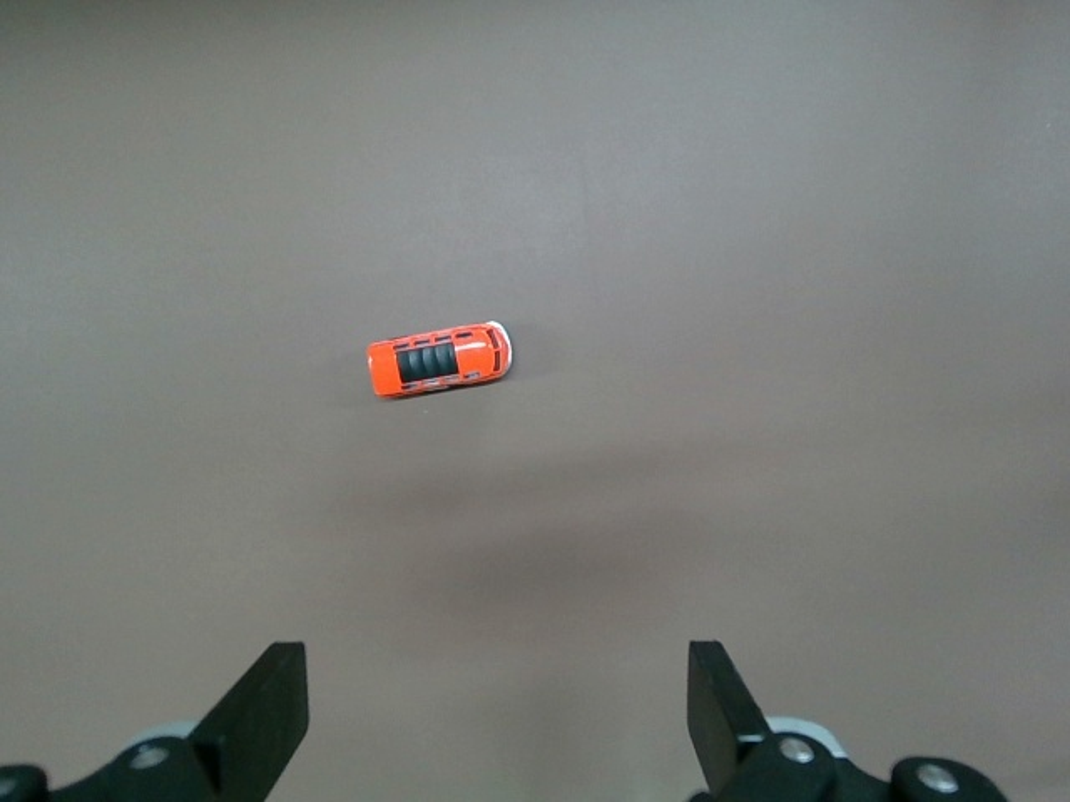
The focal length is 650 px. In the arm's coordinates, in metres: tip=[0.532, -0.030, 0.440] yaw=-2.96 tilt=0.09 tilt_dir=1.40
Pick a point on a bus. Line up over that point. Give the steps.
Bus: at (438, 361)
Where the gripper would land: (544, 391)
Error right in the image ≈ -0.088 m
Error up in the image ≈ 0.034 m
Image right, in the arm's axes = (cos(yaw), sin(yaw)) = (cos(-2.96), sin(-2.96)) = (-0.984, -0.181)
Image up, in the arm's axes = (-sin(yaw), cos(yaw)) = (0.181, -0.984)
Move = error right · image right + error up · image up = -0.088 · (-0.984, -0.181) + 0.034 · (0.181, -0.984) = (0.093, -0.018) m
Target = tip + move = (0.532, -0.030) + (0.093, -0.018) = (0.625, -0.048) m
Distance to move = √(0.093² + (-0.018)²) = 0.095 m
Lined up to begin with (within 0.02 m)? 0.095 ≥ 0.02, so no
